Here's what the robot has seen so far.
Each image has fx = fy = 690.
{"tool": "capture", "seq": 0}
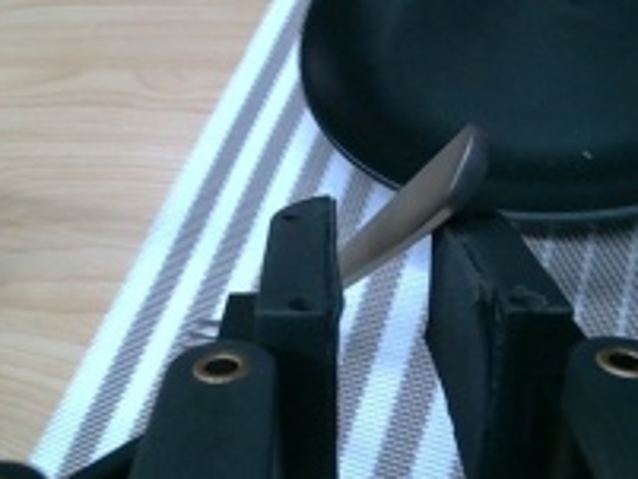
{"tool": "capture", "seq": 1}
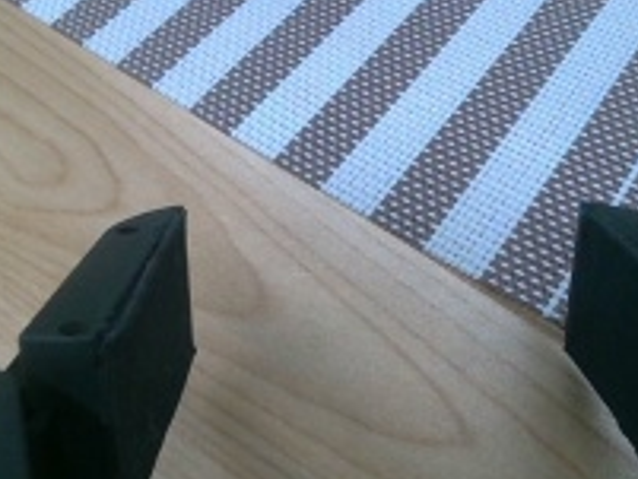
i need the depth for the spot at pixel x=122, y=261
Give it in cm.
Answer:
The depth is 7.9 cm.
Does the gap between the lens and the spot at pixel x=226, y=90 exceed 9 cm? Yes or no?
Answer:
yes
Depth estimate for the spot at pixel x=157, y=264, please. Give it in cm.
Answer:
Close to 8.1 cm.
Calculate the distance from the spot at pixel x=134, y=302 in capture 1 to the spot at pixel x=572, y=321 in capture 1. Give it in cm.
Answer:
I'd say 6.8 cm.
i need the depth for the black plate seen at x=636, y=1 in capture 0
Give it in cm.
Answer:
It's 25.0 cm away.
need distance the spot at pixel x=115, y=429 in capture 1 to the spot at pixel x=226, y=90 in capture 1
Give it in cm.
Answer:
About 9.1 cm apart.
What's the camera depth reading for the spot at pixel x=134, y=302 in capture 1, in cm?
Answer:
The camera is 7.3 cm from the spot at pixel x=134, y=302 in capture 1.
